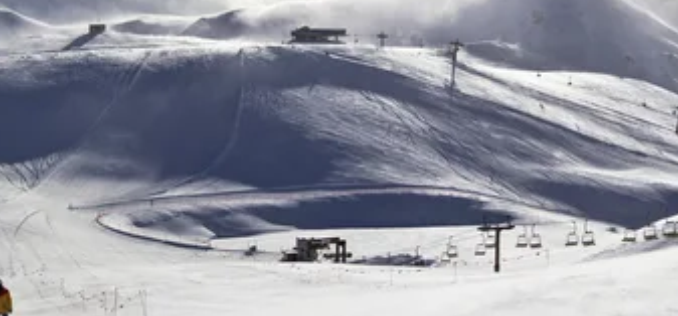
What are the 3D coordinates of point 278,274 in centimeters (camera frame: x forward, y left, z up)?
(5480, 244, -473)

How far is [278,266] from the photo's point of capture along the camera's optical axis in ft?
193

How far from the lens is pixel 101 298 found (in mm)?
48073

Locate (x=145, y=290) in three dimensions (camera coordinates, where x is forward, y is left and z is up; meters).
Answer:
(49.35, 7.02, -4.82)

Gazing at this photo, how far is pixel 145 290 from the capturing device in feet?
162

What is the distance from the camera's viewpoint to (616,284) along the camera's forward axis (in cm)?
3467

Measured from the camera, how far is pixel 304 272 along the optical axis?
5528cm

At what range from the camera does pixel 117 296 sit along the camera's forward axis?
48076 millimetres

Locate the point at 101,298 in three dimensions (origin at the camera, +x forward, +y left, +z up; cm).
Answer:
(4807, 839, -498)

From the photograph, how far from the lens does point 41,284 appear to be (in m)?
54.9

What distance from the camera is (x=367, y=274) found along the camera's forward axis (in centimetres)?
5651

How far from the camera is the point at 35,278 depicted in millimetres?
58187
